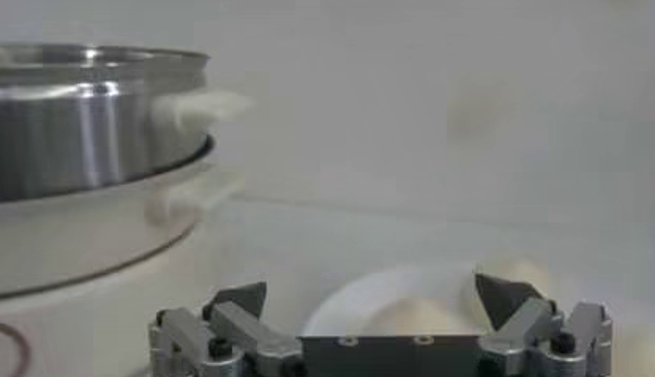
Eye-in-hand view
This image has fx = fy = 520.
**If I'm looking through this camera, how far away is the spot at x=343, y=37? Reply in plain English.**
About 672 mm from the camera.

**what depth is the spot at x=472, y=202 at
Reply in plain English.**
679 mm from the camera.

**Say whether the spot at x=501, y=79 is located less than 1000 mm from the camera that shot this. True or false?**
true

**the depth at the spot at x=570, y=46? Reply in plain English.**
It's about 614 mm away.

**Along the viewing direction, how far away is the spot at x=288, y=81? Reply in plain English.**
Roughly 697 mm from the viewpoint.

